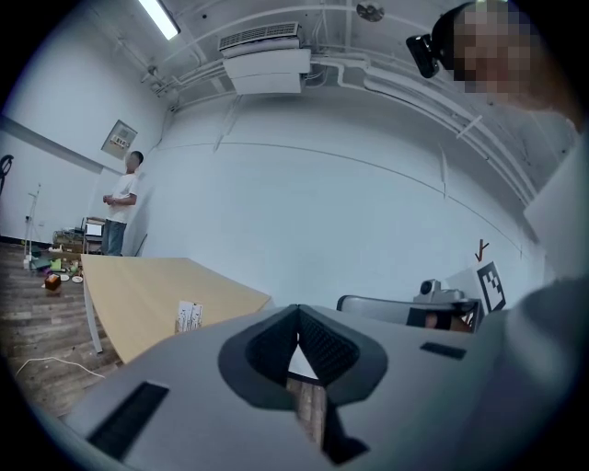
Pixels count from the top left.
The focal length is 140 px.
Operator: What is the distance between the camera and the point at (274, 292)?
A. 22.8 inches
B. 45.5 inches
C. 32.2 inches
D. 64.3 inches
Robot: B
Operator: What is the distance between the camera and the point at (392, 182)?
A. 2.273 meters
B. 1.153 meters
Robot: B
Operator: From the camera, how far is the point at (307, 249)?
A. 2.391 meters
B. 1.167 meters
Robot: B
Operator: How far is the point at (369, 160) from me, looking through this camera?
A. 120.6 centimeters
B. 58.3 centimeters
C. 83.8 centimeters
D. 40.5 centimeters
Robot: A
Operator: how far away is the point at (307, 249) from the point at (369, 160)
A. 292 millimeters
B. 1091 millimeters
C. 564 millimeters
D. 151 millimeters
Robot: B
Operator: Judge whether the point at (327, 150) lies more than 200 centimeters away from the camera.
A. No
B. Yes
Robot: A
